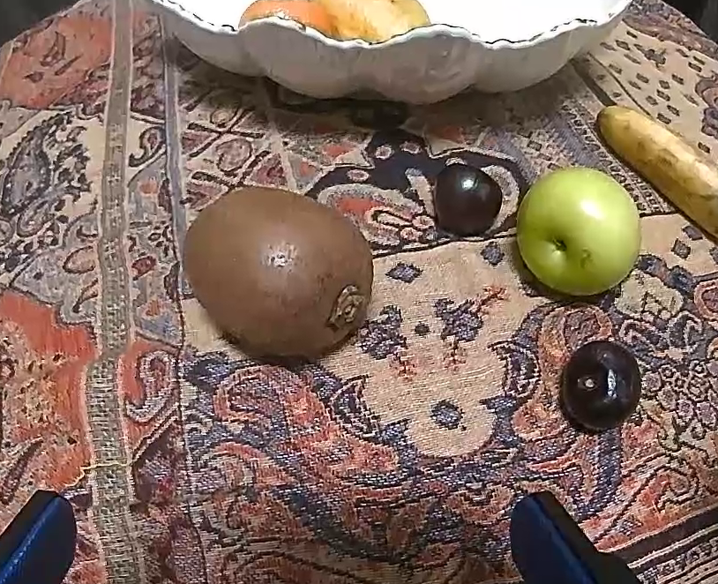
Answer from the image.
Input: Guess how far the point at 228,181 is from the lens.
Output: 9.4 inches
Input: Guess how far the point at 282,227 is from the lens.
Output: 6.4 inches
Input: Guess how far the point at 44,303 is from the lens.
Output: 7.9 inches
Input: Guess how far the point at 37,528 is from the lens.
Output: 3.2 inches
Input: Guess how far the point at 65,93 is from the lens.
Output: 11.4 inches
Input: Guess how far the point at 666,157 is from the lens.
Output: 8.6 inches
